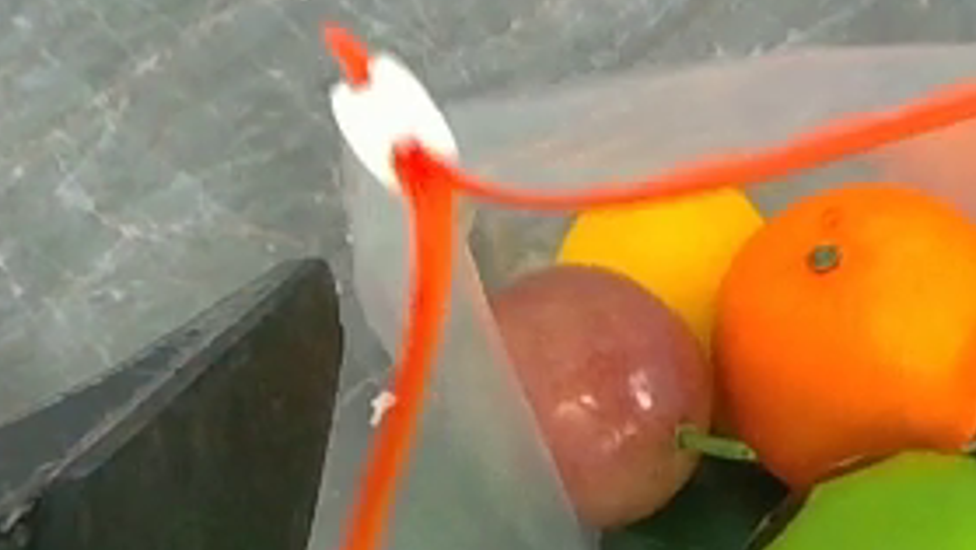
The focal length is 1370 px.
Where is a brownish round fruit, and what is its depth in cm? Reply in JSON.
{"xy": [610, 366], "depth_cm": 30.4}
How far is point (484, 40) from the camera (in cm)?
45.2
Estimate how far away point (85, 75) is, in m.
0.412
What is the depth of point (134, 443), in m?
0.094
